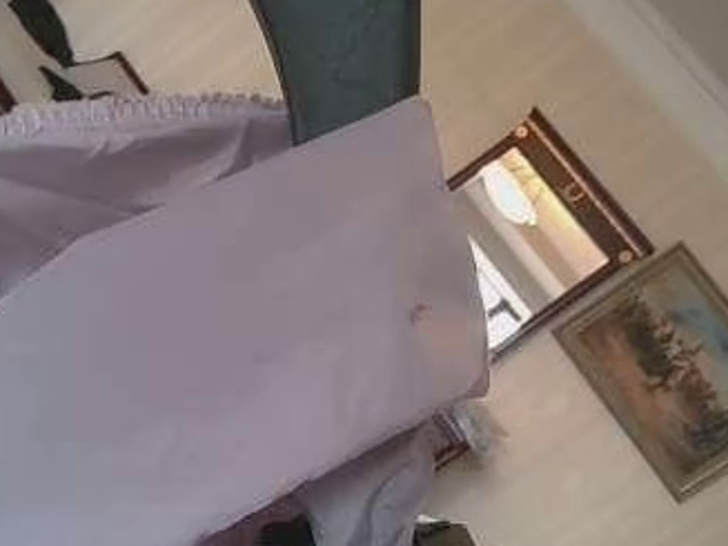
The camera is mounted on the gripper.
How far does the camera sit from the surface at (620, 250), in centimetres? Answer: 353.3 centimetres
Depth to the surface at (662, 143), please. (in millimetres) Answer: 3642 millimetres
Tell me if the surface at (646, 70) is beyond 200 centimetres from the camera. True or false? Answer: true
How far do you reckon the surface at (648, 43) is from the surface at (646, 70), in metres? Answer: 0.116 metres
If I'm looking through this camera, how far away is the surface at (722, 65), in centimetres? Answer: 350.4 centimetres
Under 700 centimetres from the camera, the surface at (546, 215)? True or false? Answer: true
